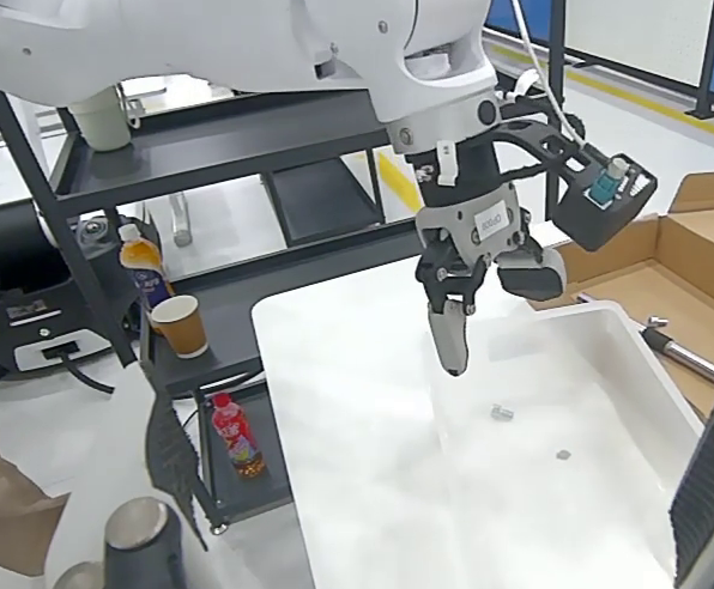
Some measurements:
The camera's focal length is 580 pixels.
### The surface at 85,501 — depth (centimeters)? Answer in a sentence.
The estimated depth of the surface at 85,501 from the camera is 9.4 centimeters.

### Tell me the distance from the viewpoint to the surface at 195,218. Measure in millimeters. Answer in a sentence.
The camera is separated from the surface at 195,218 by 2674 millimeters.

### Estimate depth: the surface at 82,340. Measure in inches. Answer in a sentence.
Relative to the camera, the surface at 82,340 sits at a depth of 73.3 inches.

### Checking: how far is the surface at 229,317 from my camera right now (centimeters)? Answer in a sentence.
From the lens, the surface at 229,317 is about 126.0 centimeters away.

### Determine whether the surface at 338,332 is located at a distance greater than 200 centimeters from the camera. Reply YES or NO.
NO

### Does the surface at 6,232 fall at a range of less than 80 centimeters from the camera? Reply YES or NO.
NO

